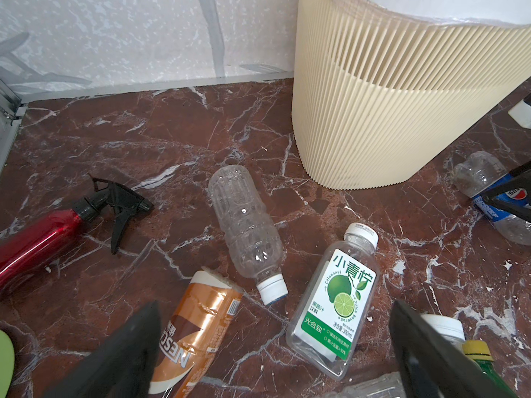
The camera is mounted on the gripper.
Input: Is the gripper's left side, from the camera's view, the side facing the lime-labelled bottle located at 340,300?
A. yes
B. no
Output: B. no
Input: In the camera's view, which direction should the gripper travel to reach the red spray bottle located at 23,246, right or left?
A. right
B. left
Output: B. left
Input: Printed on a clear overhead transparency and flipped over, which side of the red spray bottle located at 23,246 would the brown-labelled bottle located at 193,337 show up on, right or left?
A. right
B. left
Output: B. left
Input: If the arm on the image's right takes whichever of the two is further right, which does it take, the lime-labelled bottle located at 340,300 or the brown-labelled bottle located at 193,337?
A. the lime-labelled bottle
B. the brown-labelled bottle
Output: A. the lime-labelled bottle
